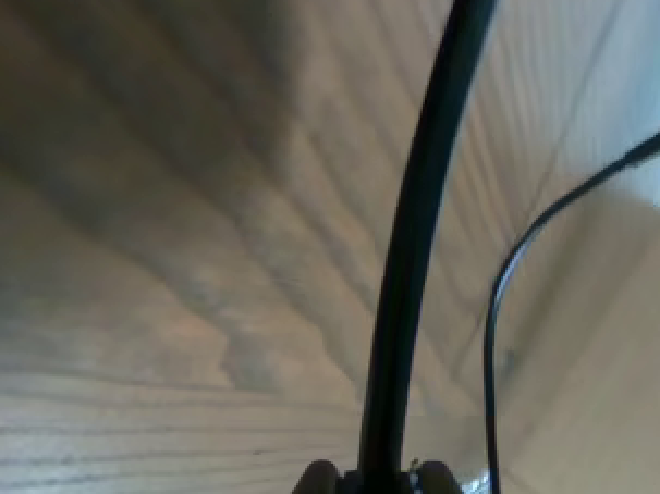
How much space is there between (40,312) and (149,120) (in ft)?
0.100

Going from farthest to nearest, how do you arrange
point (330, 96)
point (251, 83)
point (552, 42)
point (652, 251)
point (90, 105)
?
point (652, 251) > point (552, 42) > point (330, 96) > point (251, 83) > point (90, 105)

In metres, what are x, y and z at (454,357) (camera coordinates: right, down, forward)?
(0.061, 0.054, 0.339)

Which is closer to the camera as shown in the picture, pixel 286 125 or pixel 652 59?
pixel 286 125

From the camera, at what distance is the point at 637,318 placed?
928 millimetres

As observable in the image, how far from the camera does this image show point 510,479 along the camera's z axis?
917 mm

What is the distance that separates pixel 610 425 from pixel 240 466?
82.9 cm

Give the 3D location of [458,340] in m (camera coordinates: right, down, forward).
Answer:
(0.060, 0.043, 0.323)

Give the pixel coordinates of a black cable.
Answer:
(425, 181)

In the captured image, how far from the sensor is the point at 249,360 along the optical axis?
160 mm

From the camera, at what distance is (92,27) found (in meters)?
0.084

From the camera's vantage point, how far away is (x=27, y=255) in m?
0.094

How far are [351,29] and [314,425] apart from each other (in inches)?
5.21

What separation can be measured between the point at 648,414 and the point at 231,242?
896 millimetres

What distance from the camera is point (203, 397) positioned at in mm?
152

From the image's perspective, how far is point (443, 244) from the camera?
0.231 m

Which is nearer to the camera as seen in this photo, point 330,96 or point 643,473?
point 330,96

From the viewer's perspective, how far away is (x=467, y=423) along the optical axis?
47.6cm
